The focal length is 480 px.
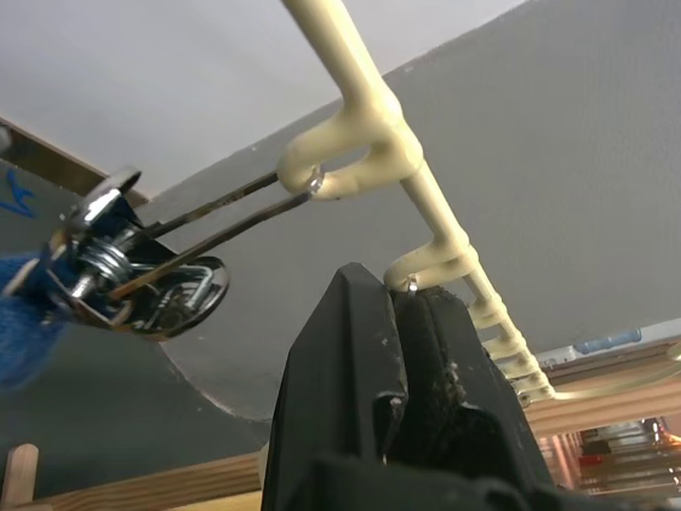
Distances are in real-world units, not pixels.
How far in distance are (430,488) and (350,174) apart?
0.158 feet

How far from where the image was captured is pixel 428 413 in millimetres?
66

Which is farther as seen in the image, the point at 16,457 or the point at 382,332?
the point at 16,457

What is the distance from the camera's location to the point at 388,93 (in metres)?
0.068

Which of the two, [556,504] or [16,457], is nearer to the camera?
[556,504]

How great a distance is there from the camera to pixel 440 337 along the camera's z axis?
0.073 meters

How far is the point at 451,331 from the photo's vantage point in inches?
2.95

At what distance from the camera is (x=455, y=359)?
0.069 metres

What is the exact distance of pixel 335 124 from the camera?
0.230 feet

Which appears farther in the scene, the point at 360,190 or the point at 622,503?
the point at 360,190

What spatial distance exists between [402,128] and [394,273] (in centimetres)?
3.0

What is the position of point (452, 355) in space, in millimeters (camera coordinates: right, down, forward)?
(17, 15, 69)

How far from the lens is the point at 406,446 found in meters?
0.067

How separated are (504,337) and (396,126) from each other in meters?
0.082

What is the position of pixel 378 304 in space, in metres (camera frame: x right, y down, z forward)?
(0.006, 0.008, 0.077)

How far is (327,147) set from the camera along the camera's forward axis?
0.236ft

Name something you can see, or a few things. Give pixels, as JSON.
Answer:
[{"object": "metal clip", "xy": [137, 274]}]
